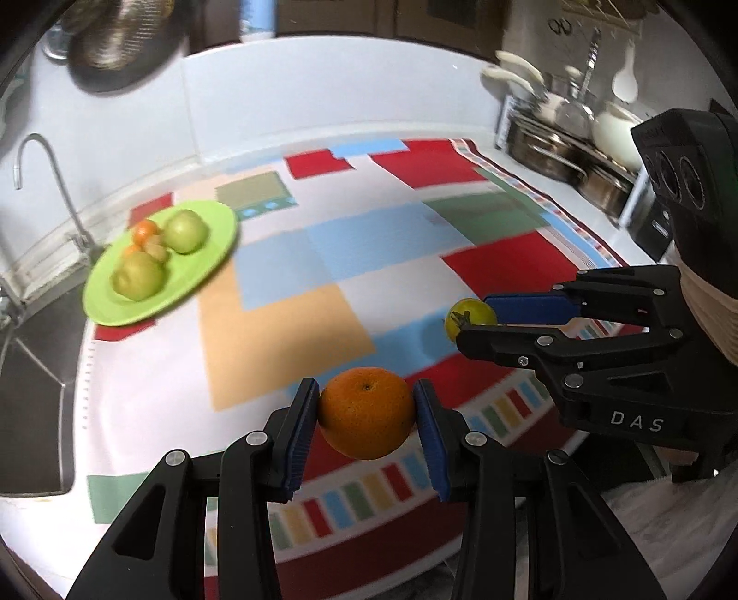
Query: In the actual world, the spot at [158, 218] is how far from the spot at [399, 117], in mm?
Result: 495
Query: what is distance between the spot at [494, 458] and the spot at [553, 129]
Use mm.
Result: 731
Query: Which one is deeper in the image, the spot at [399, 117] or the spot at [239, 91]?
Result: spot at [399, 117]
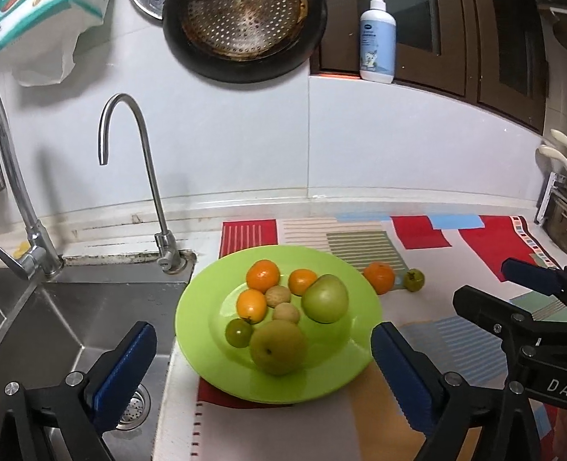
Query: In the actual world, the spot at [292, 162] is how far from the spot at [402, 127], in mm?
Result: 204
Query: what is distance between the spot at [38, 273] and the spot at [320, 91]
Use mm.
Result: 605
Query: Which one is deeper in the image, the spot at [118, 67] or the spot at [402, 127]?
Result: spot at [402, 127]
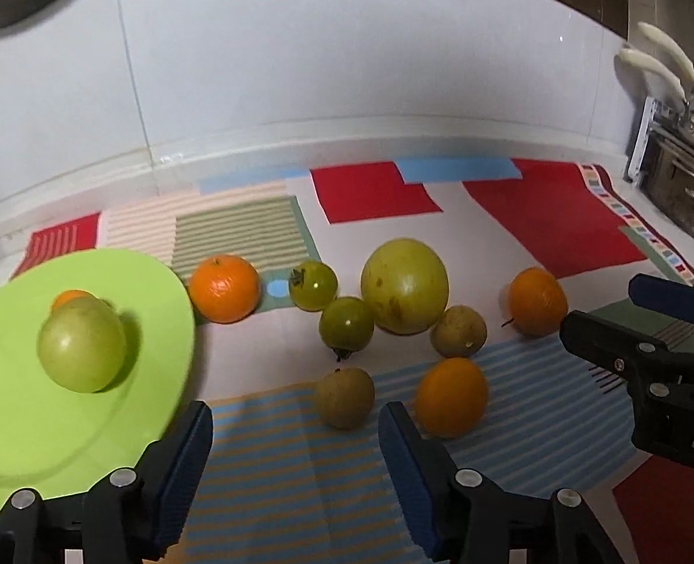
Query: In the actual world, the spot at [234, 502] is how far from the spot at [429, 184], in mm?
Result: 317
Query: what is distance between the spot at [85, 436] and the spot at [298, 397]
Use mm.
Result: 112
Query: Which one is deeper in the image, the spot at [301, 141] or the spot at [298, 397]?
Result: spot at [301, 141]
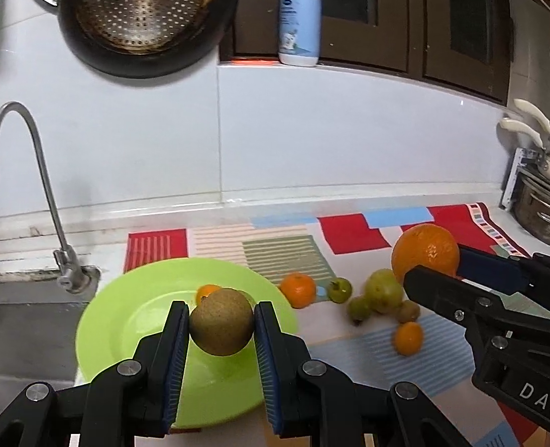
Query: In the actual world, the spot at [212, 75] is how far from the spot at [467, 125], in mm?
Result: 516
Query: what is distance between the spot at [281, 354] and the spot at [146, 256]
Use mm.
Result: 350
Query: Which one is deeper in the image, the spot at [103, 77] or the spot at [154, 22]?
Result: spot at [103, 77]
